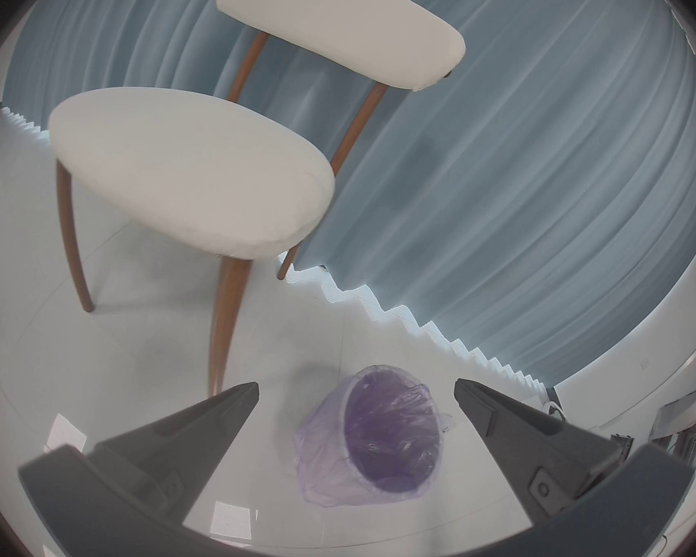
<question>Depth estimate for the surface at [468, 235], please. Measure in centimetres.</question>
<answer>around 63 cm</answer>
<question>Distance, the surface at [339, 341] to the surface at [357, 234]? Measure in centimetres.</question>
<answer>around 37 cm</answer>
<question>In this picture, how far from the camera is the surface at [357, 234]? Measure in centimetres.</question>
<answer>around 71 cm</answer>
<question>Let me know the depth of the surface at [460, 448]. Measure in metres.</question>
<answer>around 0.59 m</answer>
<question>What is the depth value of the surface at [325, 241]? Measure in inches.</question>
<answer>around 27 in</answer>
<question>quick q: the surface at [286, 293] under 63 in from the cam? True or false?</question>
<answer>true</answer>
